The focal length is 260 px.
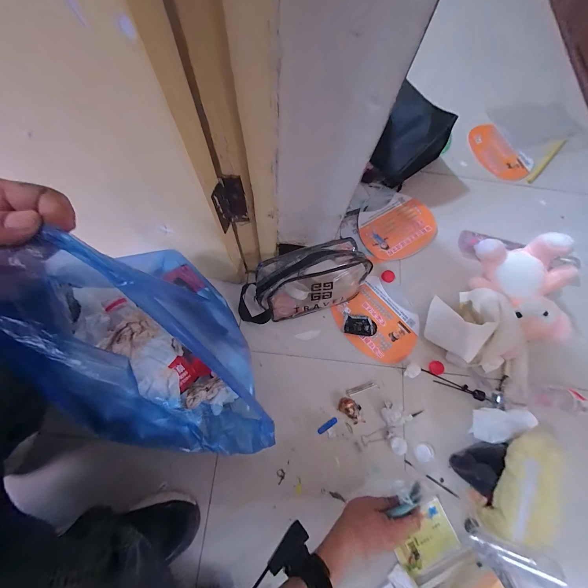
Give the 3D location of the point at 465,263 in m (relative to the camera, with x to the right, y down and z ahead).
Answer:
(0.430, -0.077, 0.657)

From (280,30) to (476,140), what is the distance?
0.808 metres

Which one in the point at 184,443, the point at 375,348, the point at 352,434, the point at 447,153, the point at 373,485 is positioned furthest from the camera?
the point at 447,153

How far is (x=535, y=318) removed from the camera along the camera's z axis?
0.556 meters

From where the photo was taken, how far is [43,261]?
0.186 m

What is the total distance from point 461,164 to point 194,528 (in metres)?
1.065

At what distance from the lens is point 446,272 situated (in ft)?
2.144

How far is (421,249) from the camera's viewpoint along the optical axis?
67.6cm

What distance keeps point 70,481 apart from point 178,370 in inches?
13.10

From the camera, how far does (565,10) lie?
85.8cm

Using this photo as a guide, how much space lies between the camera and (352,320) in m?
0.621

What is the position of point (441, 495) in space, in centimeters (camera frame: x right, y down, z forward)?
(29.7, 40.5, 52.4)

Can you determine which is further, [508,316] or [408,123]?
[408,123]

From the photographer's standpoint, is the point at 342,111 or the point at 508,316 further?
the point at 508,316

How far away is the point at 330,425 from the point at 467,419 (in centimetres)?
29.0

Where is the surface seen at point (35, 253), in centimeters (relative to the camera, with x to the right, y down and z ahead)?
(-17.4, -2.7, 17.6)

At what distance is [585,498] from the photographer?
27.07 inches

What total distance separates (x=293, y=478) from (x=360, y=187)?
702 millimetres

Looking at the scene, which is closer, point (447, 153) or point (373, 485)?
point (373, 485)

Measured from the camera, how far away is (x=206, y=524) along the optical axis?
0.482 m

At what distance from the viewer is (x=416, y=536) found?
0.493m

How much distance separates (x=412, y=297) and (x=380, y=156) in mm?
375

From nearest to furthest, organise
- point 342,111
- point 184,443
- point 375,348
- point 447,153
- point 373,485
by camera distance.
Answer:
point 342,111
point 184,443
point 373,485
point 375,348
point 447,153
